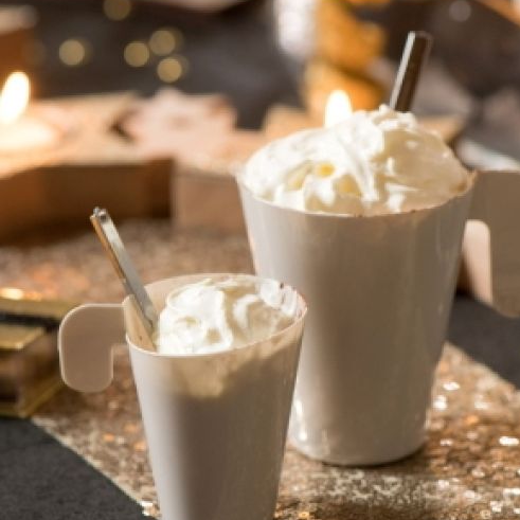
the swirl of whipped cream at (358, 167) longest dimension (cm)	7.0
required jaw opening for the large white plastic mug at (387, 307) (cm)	11.1
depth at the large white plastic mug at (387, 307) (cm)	69.1
